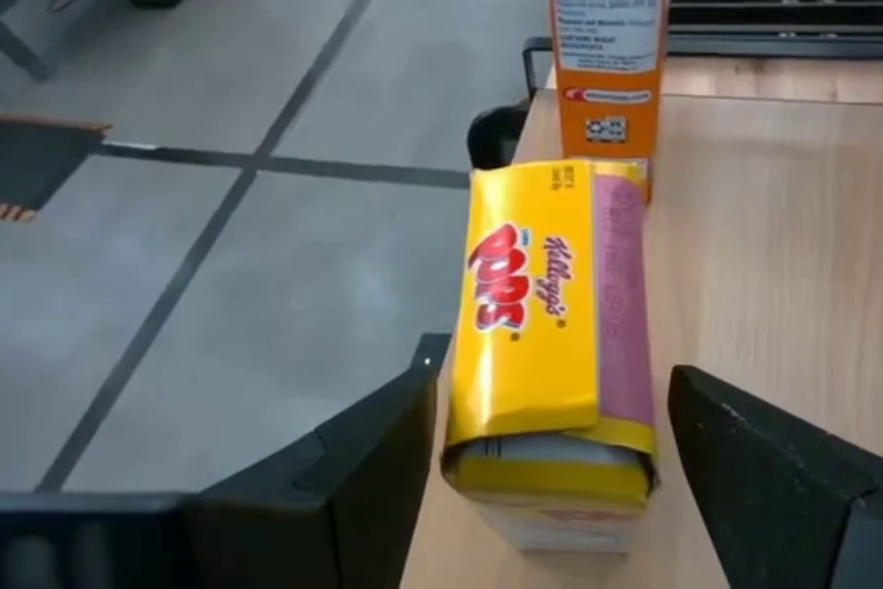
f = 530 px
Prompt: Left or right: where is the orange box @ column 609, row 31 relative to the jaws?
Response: right

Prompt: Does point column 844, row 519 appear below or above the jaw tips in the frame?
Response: below

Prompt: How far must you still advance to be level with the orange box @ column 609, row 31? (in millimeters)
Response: 114 mm

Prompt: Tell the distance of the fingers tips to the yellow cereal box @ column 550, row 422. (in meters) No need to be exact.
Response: 0.02 m

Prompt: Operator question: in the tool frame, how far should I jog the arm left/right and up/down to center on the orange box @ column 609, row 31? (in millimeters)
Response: 24 mm to the right, 81 mm up

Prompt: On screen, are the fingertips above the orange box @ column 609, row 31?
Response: no

